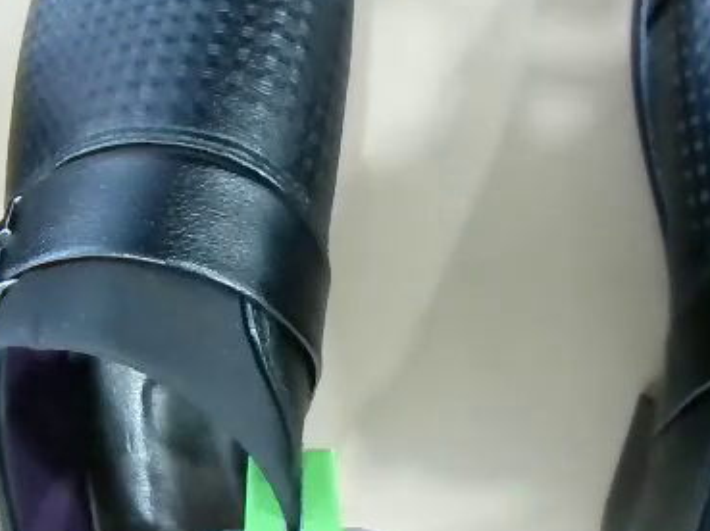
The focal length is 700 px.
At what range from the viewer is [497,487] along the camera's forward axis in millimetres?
220

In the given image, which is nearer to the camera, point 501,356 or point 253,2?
point 253,2

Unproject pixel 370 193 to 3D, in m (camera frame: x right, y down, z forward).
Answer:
(0.005, -0.021, 0.199)

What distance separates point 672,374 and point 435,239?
0.252 ft

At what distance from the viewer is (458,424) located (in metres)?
0.21

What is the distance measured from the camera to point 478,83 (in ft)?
0.63

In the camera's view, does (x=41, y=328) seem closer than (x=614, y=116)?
Yes

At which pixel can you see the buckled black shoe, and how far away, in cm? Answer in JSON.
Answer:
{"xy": [179, 74], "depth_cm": 13.3}

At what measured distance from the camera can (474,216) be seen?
20.0 centimetres

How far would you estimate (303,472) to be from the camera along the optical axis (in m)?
0.12

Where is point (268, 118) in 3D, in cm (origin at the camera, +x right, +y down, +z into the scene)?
(-1.7, -2.9, 13.7)

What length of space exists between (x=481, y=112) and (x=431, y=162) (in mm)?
20

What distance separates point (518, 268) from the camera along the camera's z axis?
20.3 cm

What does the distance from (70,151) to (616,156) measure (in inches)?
5.85

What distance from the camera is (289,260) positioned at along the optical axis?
126 mm

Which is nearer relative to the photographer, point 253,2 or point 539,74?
point 253,2

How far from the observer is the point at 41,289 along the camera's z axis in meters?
0.11

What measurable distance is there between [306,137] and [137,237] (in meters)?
0.04
